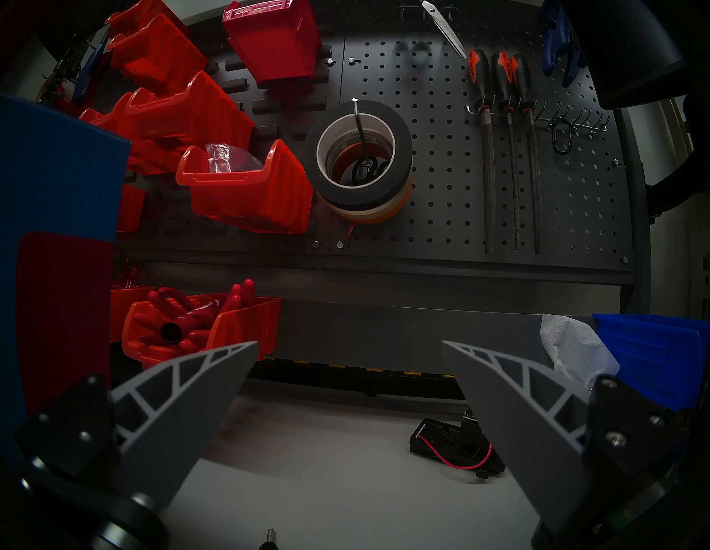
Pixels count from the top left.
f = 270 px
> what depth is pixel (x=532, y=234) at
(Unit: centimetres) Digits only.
34.8
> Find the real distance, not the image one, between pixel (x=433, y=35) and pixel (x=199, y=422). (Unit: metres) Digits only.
0.565
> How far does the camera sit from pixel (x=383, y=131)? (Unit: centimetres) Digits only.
27.0
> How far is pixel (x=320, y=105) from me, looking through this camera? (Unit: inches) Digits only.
15.8
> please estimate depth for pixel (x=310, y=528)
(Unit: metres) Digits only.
0.173
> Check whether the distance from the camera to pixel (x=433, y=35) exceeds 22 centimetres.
yep
